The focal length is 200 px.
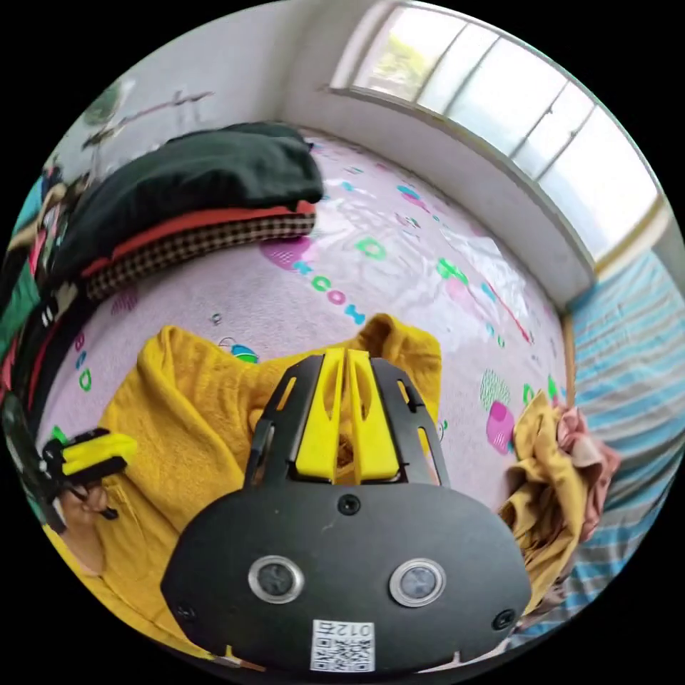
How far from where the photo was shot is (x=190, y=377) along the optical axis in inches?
9.39

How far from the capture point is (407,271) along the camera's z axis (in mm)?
492

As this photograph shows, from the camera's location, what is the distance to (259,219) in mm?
332

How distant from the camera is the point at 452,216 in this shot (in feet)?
2.71

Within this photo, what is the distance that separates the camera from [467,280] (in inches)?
22.80

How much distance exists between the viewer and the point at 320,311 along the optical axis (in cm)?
36.9

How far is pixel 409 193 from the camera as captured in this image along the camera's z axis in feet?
2.54

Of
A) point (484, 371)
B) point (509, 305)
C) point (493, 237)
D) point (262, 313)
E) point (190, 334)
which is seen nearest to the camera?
point (190, 334)

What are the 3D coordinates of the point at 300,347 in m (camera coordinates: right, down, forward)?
(-0.069, -0.003, 0.331)

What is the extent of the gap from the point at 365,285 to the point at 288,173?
0.906 feet

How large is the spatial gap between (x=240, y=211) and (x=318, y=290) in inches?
8.66

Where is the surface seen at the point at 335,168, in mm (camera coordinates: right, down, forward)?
(-29, -824, 693)

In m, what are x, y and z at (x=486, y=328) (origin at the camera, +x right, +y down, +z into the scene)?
(0.438, -0.061, 0.511)

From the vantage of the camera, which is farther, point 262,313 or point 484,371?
point 484,371

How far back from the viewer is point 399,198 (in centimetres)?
71.0

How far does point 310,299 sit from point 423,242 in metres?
0.48

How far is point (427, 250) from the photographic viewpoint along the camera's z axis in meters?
0.57

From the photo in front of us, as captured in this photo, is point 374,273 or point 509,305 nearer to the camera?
point 374,273

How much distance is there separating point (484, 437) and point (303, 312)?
0.48 meters

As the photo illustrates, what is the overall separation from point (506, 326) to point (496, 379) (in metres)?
0.26

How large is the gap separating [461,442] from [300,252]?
0.54m

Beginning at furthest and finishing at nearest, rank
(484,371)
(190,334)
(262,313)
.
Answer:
1. (484,371)
2. (262,313)
3. (190,334)

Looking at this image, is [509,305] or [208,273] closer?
[208,273]
